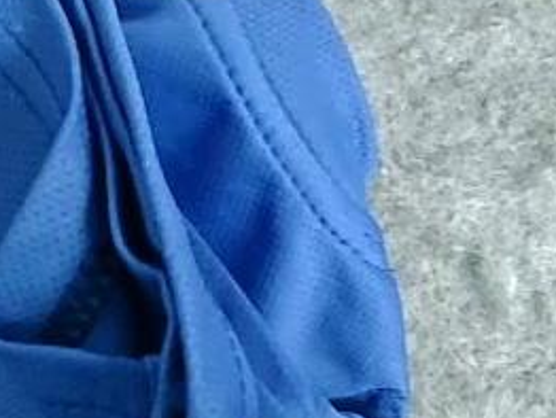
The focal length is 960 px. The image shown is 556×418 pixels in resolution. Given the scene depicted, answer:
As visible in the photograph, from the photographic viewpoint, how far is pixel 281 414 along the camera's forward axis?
0.489 feet

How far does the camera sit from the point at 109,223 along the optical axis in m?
0.15

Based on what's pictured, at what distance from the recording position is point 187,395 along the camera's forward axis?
0.13 metres

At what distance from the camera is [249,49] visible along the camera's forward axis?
160 mm

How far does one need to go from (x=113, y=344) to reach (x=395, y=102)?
0.07m

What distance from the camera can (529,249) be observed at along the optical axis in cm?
18.8

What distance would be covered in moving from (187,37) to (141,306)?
0.04 meters

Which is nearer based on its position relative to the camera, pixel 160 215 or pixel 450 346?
pixel 160 215

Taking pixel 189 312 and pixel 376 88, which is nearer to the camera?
pixel 189 312

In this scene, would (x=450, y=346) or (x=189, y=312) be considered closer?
(x=189, y=312)

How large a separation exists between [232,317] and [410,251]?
4.8cm

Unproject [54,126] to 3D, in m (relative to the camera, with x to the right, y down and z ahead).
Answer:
(-0.036, -0.013, 0.157)

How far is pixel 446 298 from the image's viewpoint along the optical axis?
0.19 meters

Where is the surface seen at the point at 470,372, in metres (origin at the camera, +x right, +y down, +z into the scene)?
(0.038, 0.032, 0.189)

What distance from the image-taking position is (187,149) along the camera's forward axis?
15.9 cm

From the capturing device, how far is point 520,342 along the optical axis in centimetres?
18.9

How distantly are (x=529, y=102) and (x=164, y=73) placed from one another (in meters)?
0.07

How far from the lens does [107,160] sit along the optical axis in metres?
0.15

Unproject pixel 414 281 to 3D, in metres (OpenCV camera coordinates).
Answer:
(0.026, 0.014, 0.186)

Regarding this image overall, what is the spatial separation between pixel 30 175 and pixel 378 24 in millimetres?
69

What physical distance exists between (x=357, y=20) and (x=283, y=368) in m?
0.07
